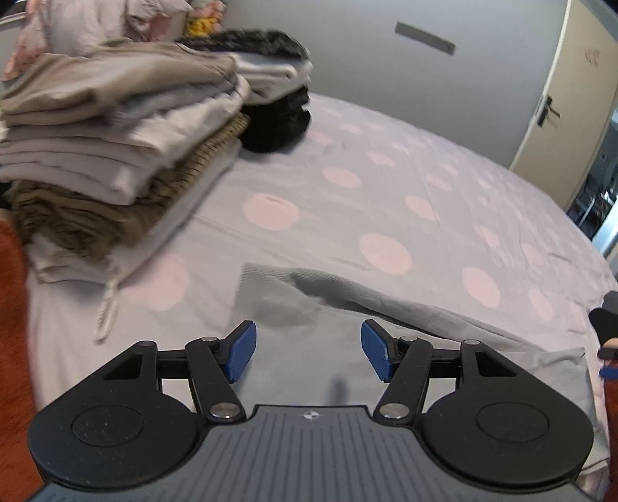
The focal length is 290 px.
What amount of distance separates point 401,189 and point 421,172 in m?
0.163

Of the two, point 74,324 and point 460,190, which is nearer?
point 74,324

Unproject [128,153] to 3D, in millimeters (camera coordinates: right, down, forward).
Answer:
(-141, -82, 181)

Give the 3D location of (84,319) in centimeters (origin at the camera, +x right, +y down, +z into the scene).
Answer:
(-19.2, 5.0, 18.6)

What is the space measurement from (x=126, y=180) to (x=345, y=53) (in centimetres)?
188.5

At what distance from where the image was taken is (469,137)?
1.663 meters

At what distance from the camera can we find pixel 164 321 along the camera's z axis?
0.698 feet

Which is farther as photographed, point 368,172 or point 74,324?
point 368,172

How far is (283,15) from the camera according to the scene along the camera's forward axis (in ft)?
4.565

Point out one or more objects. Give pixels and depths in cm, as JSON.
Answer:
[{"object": "bedsheet", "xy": [386, 185], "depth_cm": 50.5}, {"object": "grey garment", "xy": [406, 328], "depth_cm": 24.1}]

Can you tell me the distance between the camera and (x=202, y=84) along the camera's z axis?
0.846ft

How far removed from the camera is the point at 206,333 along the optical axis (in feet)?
0.712

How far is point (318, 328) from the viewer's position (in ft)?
0.741

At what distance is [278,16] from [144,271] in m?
1.989

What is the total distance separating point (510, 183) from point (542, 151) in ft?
3.891

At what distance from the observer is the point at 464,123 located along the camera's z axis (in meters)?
1.620

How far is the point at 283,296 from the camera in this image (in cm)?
22.9

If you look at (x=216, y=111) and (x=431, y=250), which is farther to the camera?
(x=431, y=250)
